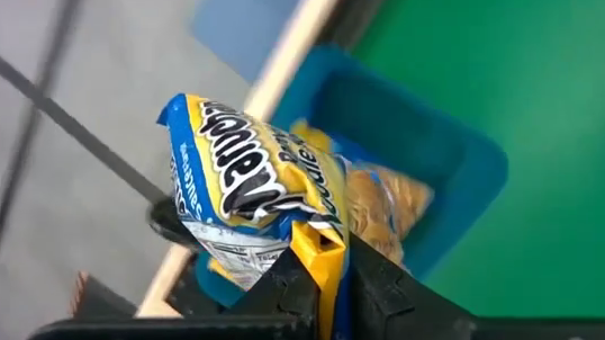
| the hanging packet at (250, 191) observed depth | 0.08 meters |
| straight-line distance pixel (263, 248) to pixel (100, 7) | 1.49 meters |
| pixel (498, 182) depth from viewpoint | 0.25 meters |
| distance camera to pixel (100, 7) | 1.26 meters |
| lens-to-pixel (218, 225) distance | 0.09 meters |
